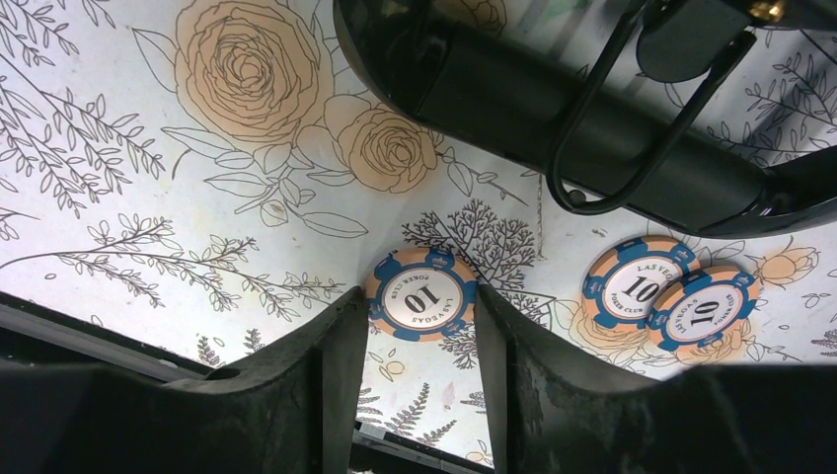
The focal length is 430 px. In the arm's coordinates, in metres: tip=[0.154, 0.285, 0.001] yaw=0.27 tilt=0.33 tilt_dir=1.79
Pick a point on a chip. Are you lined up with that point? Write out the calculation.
Chip: at (422, 281)
Where the gripper would land: (420, 294)
Gap right in the image: about 0.001 m
Gap up in the image: about 0.005 m
Image right, in the arm's axes = (cos(yaw), sin(yaw)) = (cos(0.27), sin(0.27)) = (0.964, 0.267)
Image up, in the arm's axes = (-sin(yaw), cos(yaw)) = (-0.267, 0.964)
Move = gap right * image right + gap up * image up = 0.001 * (0.964, 0.267) + 0.005 * (-0.267, 0.964) = (0.000, 0.005) m
New position = tip + move = (0.154, 0.285) + (0.000, 0.005) = (0.154, 0.290) m
Length of the move = sqrt(0.000^2 + 0.005^2) = 0.005 m
Lined up (within 0.02 m)? 0.005 < 0.02, so yes
